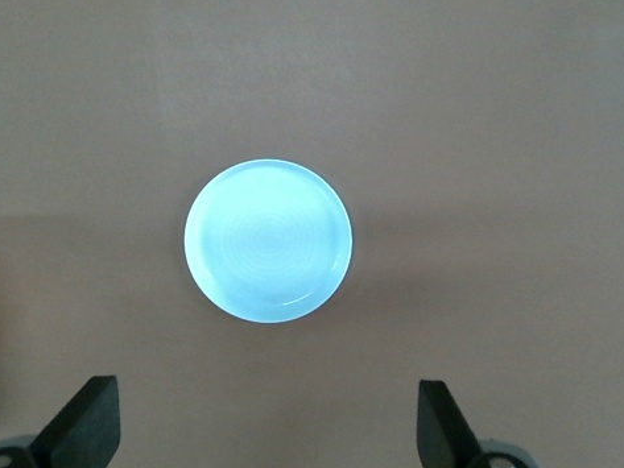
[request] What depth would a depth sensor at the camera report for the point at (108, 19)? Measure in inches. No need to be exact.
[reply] approximately 21 in
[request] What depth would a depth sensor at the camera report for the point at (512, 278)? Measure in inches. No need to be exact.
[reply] approximately 24 in
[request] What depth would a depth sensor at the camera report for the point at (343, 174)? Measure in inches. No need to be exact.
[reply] approximately 23 in
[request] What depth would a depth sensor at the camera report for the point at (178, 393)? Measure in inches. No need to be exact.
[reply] approximately 24 in
